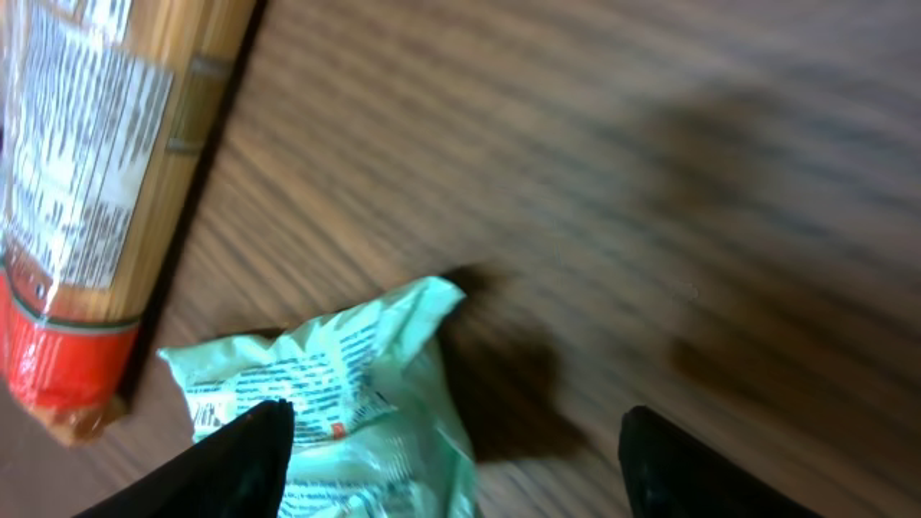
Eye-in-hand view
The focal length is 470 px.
**Tell me whether the green packet at (382, 455) sits left of the fingers.**
yes

**Compute the up-down displacement of the green packet at (382, 455) from the gripper's pointing axis in the end effector's frame.**
down 1.5cm

**The green packet at (382, 455): how far in front of the fingers, along the direction the hand points?**
~0.7cm

